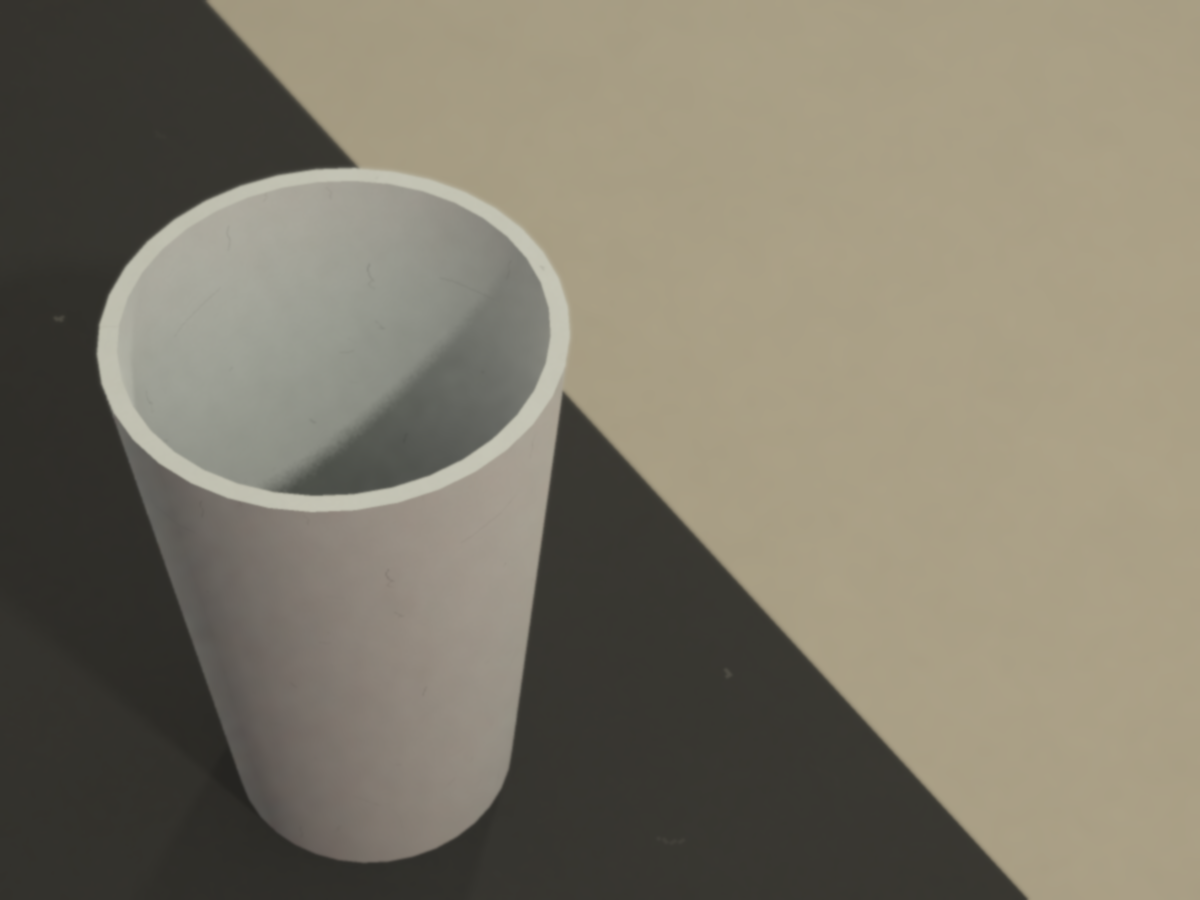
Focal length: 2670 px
Compute the depth of the cup near [348, 396] in camera coordinates. Answer in centimeters. Round it.
Answer: 47
Which one is farther, camera-wise: the spot at [495, 341] or the spot at [177, 631]?
Answer: spot at [177, 631]
which is deeper the spot at [517, 329] or the spot at [1168, 638]
Answer: spot at [1168, 638]
Let me know the depth of the spot at [444, 841]. Answer in centimeters. Round it.
Answer: 48
